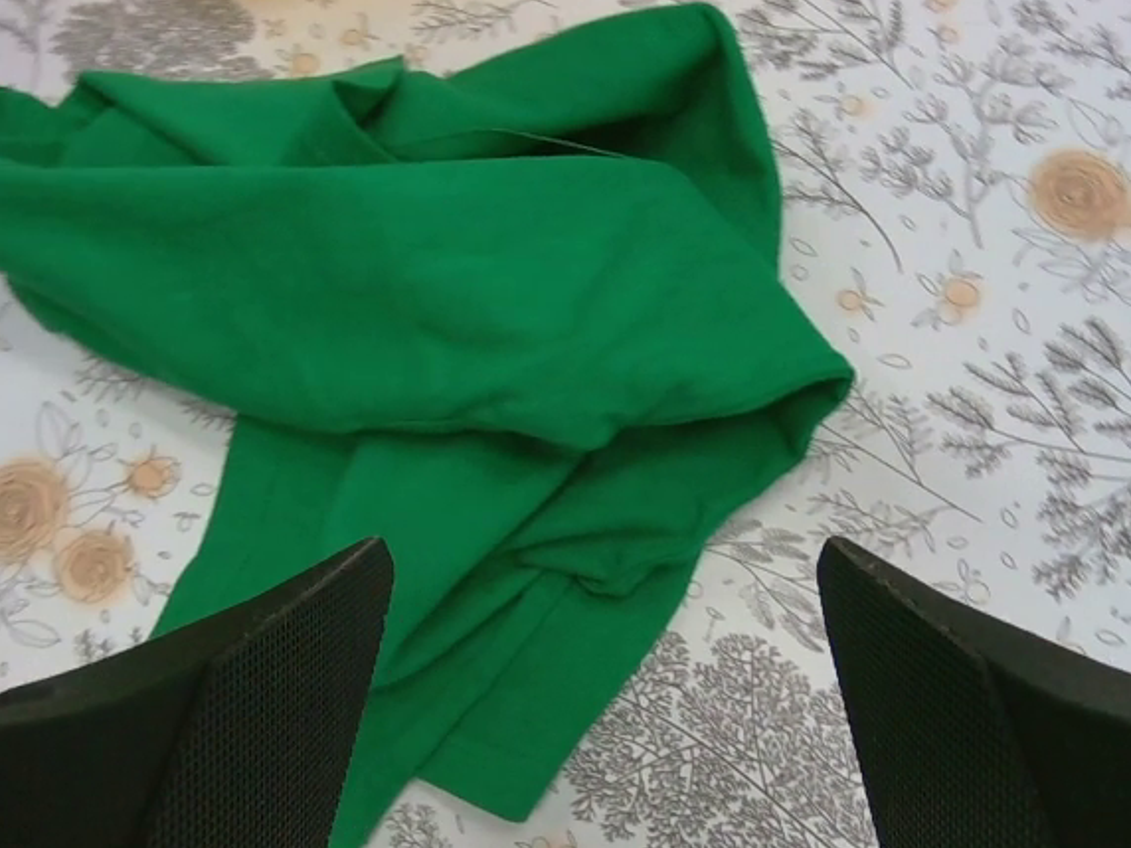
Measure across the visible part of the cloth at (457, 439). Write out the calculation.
Real span ~ 23.4 cm
Edge pixels: (331, 78), (567, 754)
Span in pixels = sqrt((567 - 331)**2 + (754 - 78)**2) = 716 px
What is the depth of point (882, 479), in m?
0.279
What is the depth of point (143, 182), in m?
0.251
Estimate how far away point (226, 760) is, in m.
0.087
